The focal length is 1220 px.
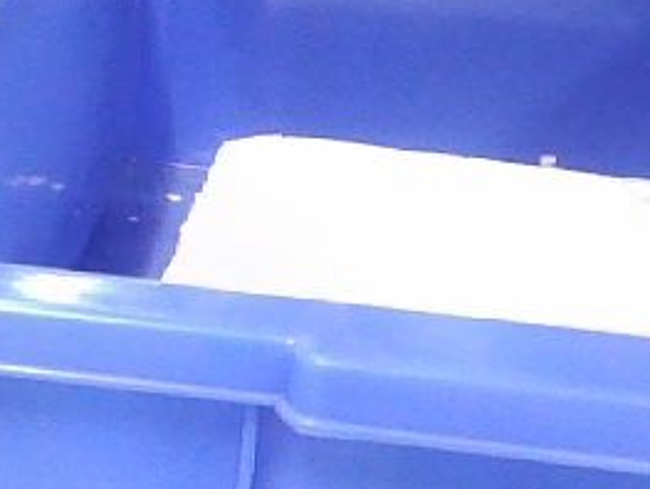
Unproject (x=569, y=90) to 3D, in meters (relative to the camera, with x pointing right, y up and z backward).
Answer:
(0.125, 0.080, -0.676)

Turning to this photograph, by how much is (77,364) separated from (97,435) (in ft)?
0.093

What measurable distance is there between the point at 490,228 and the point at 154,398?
0.276m

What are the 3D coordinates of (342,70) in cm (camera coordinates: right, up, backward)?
(0.8, 9.2, -66.9)

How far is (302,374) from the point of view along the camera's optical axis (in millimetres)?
206

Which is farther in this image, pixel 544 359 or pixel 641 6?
pixel 641 6

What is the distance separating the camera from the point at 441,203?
49.7cm

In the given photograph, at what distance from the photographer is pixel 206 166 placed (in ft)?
2.258

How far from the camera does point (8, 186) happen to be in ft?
1.340

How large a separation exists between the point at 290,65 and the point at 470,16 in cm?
9.4

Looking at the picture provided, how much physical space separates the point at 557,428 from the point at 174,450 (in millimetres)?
71

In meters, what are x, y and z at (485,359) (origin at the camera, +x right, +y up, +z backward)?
(0.026, -0.019, -0.210)

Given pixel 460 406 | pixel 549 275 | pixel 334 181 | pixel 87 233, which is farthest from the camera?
pixel 87 233

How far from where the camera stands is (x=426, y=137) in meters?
0.687

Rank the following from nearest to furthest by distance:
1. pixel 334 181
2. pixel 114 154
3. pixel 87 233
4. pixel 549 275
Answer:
pixel 549 275 < pixel 334 181 < pixel 87 233 < pixel 114 154

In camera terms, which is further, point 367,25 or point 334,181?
point 367,25

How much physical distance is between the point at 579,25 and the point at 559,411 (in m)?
0.486

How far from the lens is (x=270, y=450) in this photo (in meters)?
0.230

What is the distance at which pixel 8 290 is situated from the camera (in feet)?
0.689

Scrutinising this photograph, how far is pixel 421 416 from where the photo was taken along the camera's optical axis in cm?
20.6

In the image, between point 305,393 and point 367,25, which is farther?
point 367,25

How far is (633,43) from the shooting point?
66.8 centimetres

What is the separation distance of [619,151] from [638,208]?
18.2 cm
